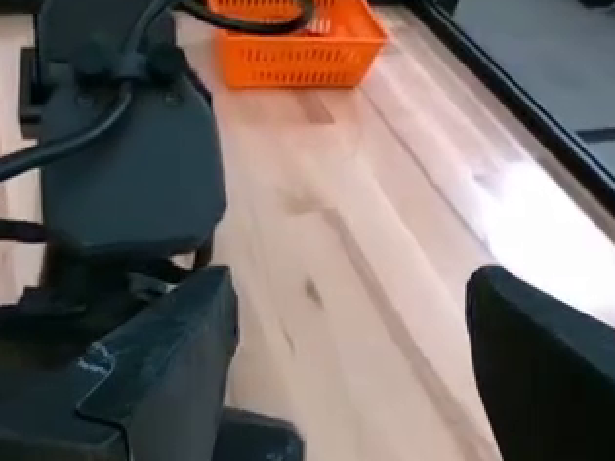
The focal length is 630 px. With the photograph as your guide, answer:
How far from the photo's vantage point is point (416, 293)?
421 mm

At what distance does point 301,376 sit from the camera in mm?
363

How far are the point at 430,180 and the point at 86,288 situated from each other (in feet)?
1.092

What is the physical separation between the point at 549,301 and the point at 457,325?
0.328 metres

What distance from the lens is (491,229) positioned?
0.479 metres

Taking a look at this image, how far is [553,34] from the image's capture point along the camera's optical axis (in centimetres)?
271.8

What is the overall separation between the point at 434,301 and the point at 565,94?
219.6 centimetres

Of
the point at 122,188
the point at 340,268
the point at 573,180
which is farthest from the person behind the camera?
the point at 573,180

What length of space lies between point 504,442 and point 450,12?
73.6 centimetres

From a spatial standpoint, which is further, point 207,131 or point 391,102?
point 391,102

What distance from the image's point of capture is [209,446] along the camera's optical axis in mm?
92

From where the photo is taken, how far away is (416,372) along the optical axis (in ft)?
1.241

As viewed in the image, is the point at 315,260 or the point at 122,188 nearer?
the point at 122,188

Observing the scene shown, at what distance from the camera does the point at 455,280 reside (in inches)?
17.18

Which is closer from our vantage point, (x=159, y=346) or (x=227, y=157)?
(x=159, y=346)

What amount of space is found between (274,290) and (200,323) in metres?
0.320

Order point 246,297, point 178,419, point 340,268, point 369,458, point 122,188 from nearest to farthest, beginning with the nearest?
point 178,419 → point 122,188 → point 369,458 → point 246,297 → point 340,268

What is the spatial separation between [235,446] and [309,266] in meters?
0.188

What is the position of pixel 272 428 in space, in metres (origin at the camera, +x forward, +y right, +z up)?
(0.251, -0.014, -0.076)

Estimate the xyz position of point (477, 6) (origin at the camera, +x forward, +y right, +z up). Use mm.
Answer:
(2782, 757, 998)

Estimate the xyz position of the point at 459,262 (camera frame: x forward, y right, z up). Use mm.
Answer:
(449, 107, -22)

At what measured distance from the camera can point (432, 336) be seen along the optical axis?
39.9 centimetres

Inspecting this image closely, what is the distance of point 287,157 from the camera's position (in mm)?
494
